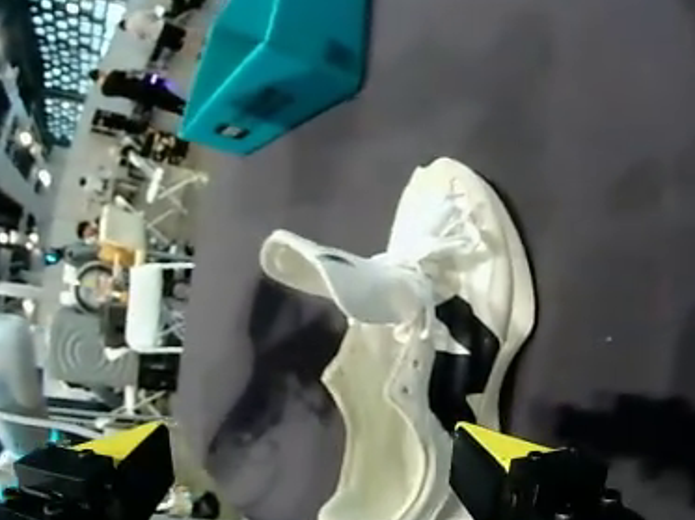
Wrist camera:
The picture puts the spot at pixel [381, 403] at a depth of 23.7 cm.
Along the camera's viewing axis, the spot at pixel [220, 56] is 72.6 cm out.
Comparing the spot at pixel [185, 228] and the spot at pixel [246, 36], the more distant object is the spot at pixel [185, 228].
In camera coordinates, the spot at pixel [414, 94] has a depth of 39.9 cm.
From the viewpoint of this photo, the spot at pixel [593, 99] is 24.0 cm away.
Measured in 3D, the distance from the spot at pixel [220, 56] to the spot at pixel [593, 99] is 73.2 cm.
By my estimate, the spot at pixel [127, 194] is 438.2 cm from the camera.
